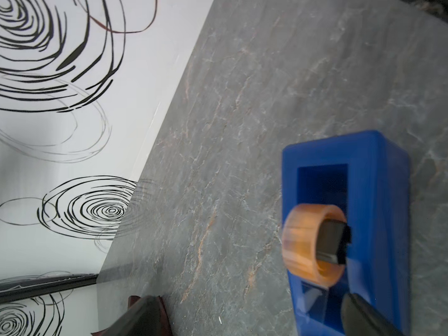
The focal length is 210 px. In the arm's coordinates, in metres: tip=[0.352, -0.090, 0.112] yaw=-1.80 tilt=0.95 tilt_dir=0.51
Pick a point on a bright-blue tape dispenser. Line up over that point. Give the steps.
Bright-blue tape dispenser: pixel (376, 180)
Spot straight below the gripper: (304, 285)
Offset right in the image: about 0.046 m
Offset up in the image: about 0.053 m
Image right, in the arm's axes = (cos(yaw), sin(yaw)) = (cos(-1.80), sin(-1.80)) = (-0.227, -0.974)
Image up, in the arm's axes = (-sin(yaw), cos(yaw)) = (0.974, -0.227)
Move = offset right * image right + offset up * image up = 0.046 * (-0.227, -0.974) + 0.053 * (0.974, -0.227) = (0.041, -0.057) m
Goal = tip + move = (0.352, -0.090) + (0.041, -0.057) = (0.393, -0.147) m
Length of the move = sqrt(0.041^2 + (-0.057)^2) = 0.070 m
Lined up before moving (within 0.02 m)? 0.070 >= 0.02, so no
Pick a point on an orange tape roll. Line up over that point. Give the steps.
Orange tape roll: pixel (301, 242)
Spot straight below the gripper: (304, 285)
Offset right in the image: about 0.011 m
Offset up in the image: about 0.025 m
Image right, in the arm's axes = (cos(yaw), sin(yaw)) = (cos(-1.80), sin(-1.80)) = (-0.227, -0.974)
Image up, in the arm's axes = (-sin(yaw), cos(yaw)) = (0.974, -0.227)
Move = offset right * image right + offset up * image up = 0.011 * (-0.227, -0.974) + 0.025 * (0.974, -0.227) = (0.022, -0.016) m
Goal = tip + move = (0.352, -0.090) + (0.022, -0.016) = (0.374, -0.106) m
Length of the move = sqrt(0.022^2 + (-0.016)^2) = 0.027 m
Lined up before moving (within 0.02 m)? 0.027 >= 0.02, so no
